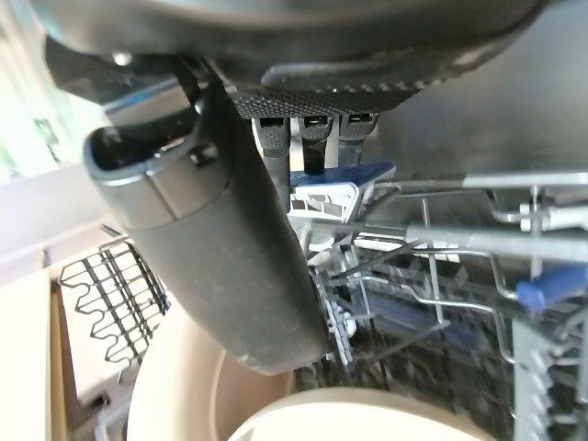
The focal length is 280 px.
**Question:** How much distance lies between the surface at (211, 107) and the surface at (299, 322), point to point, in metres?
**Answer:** I get 0.065 metres.

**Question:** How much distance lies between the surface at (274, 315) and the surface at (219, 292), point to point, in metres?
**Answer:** I get 0.019 metres.

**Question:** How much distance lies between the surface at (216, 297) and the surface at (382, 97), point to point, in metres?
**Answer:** I get 0.065 metres.

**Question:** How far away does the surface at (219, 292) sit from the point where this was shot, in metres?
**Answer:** 0.068 metres or so.

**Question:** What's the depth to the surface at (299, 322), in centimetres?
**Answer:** Estimated at 8.7 centimetres.

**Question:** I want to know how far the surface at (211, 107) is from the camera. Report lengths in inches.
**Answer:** The camera is 2.1 inches from the surface at (211, 107).

